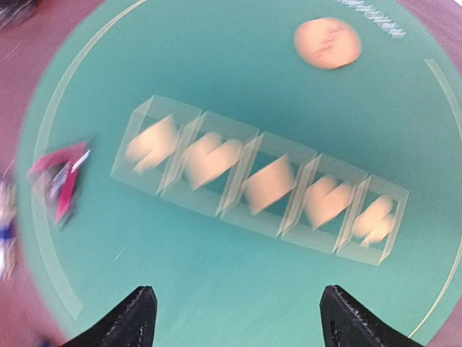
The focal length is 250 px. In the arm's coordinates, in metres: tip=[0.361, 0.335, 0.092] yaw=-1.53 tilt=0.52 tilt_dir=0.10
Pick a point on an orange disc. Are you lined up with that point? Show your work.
Orange disc: pixel (328, 43)
Spot straight below the gripper: (242, 259)
Error right in the picture ≈ 0.078 m
Error up in the picture ≈ 0.169 m
Picture right, in the arm's axes = (cos(yaw), sin(yaw)) = (cos(-1.53), sin(-1.53)) = (0.041, -0.999)
Picture up, in the arm's axes = (-sin(yaw), cos(yaw)) = (0.999, 0.041)
Move = error right × picture right + error up × picture up = 0.078 × (0.041, -0.999) + 0.169 × (0.999, 0.041) = (0.172, -0.071) m
Goal = tip + move = (0.361, 0.335) + (0.172, -0.071) = (0.533, 0.264) m
Length of the move = √(0.172² + (-0.071)²) = 0.186 m
Lined up (within 0.02 m)? 0.186 ≥ 0.02, so no
